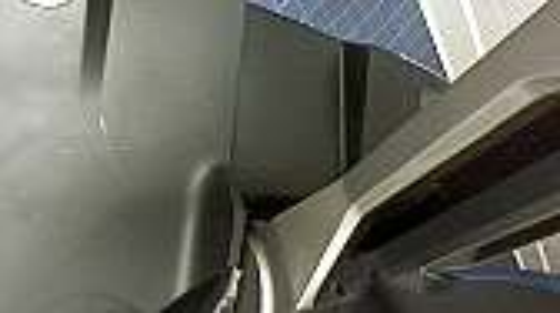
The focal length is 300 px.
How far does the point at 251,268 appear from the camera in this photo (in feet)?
0.863

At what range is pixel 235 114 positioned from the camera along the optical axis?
342 mm

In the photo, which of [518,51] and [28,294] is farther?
[28,294]

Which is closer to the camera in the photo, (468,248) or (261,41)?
(468,248)

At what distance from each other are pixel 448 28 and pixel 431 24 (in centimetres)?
4.8

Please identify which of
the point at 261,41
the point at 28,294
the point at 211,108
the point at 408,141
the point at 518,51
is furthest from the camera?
the point at 261,41

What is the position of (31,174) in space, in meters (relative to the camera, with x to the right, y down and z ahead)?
(-0.186, 0.008, 0.228)

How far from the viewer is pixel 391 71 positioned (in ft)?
1.442

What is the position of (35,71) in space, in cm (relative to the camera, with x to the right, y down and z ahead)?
(-18.3, -7.1, 22.8)

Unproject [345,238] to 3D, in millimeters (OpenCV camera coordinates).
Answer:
(48, 51, 208)

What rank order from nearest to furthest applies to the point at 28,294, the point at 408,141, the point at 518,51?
the point at 518,51 < the point at 408,141 < the point at 28,294

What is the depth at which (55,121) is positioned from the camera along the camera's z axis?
0.772 feet

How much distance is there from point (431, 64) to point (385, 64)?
0.616 meters

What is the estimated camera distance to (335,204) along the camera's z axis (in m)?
0.215

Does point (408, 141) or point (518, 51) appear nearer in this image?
point (518, 51)

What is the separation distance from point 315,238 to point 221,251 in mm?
96

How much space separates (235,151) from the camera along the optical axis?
346 mm

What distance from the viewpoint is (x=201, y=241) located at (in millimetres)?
283

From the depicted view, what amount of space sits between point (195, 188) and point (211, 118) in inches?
2.81

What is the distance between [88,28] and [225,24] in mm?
125

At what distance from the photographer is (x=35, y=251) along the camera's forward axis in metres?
0.230

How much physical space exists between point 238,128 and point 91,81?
0.152m

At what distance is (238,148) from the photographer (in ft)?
1.144
